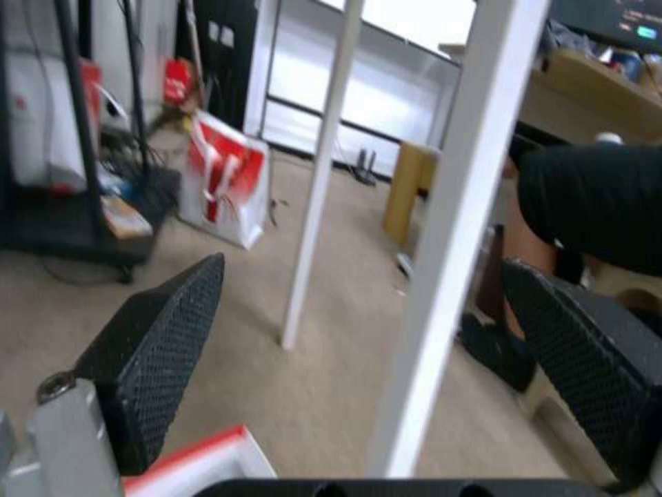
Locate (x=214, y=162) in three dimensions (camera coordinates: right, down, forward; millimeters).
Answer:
(-421, -237, 1214)

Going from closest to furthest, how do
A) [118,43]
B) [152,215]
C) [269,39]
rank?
[152,215]
[118,43]
[269,39]

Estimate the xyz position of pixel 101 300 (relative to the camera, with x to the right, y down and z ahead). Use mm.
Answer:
(-583, 97, 849)

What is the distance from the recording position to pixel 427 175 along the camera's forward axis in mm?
1840

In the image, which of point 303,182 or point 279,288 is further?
point 303,182

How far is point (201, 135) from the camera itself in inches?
48.54

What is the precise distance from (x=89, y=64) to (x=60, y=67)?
127 millimetres

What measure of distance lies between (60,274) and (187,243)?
381 mm

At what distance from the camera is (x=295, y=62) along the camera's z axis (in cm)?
274.0

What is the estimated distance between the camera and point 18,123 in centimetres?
84.7

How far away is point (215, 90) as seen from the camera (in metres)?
2.589

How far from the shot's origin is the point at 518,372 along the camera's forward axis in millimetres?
1073

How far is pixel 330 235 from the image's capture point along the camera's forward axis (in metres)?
1.673

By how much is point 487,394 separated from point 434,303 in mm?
906

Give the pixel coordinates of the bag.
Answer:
[200,451]

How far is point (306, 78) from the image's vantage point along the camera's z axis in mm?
2798

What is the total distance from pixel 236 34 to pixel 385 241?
5.464 ft

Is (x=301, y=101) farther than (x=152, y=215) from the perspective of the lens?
Yes
